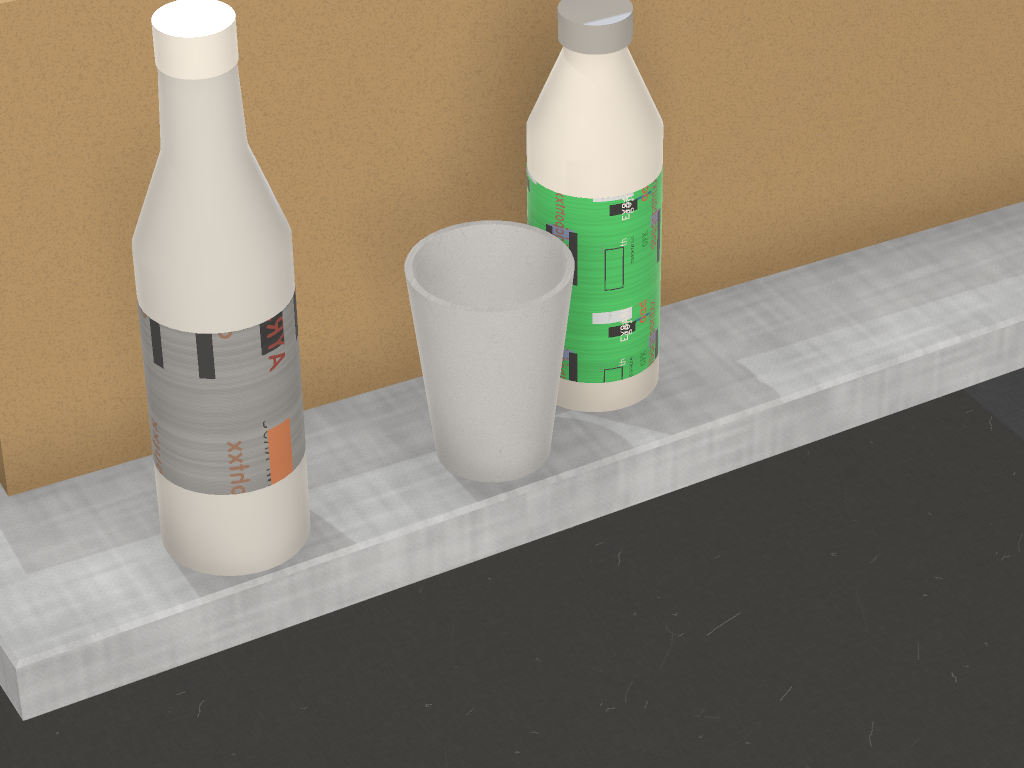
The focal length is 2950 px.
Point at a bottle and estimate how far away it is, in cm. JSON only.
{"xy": [601, 204], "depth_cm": 119.0}
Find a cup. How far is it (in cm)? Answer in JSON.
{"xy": [491, 349], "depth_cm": 116.2}
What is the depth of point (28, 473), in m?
1.204
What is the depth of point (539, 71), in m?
1.217
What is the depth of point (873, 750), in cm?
224.2
